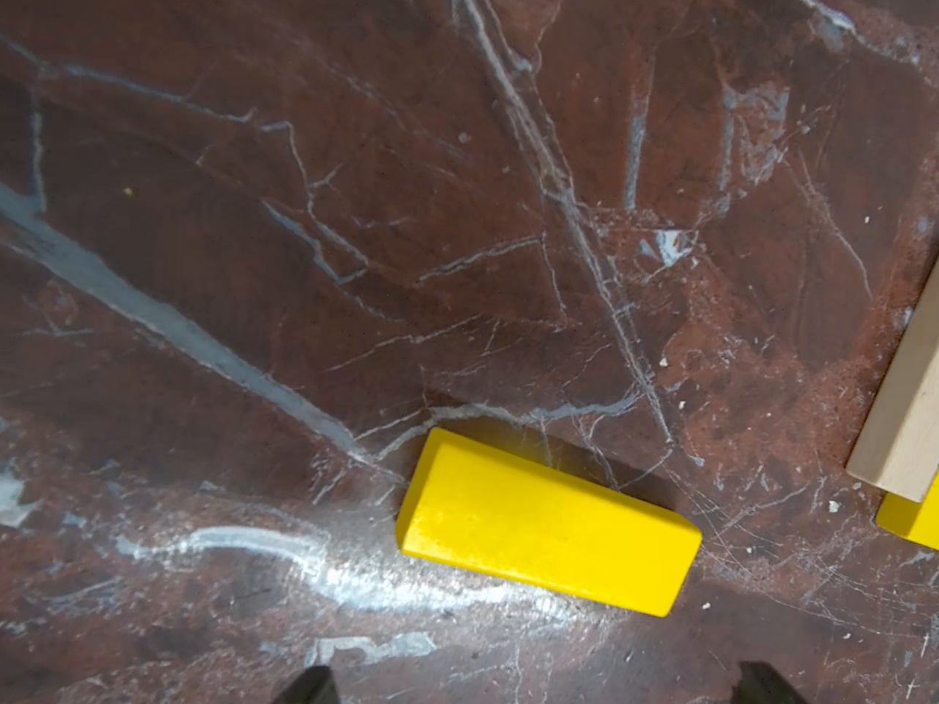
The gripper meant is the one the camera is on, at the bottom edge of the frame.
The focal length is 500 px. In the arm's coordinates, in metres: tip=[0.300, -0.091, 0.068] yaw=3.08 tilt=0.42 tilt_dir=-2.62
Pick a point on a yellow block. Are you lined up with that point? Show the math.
Yellow block: pixel (498, 515)
Going straight down, the gripper lands at: (483, 571)
Gap right in the image ~ 0.004 m
Gap up in the image ~ 0.014 m
Image right, in the arm's axes = (cos(yaw), sin(yaw)) = (cos(3.08), sin(3.08)) = (-0.998, 0.062)
Image up, in the arm's axes = (-sin(yaw), cos(yaw)) = (-0.062, -0.998)
Move = gap right * image right + gap up * image up = 0.004 * (-0.998, 0.062) + 0.014 * (-0.062, -0.998) = (-0.005, -0.014) m
Goal = tip + move = (0.300, -0.091) + (-0.005, -0.014) = (0.295, -0.105) m
Length of the move = sqrt((-0.005)**2 + (-0.014)**2) = 0.015 m
Lined up (within 0.02 m)? 0.015 < 0.02, so yes
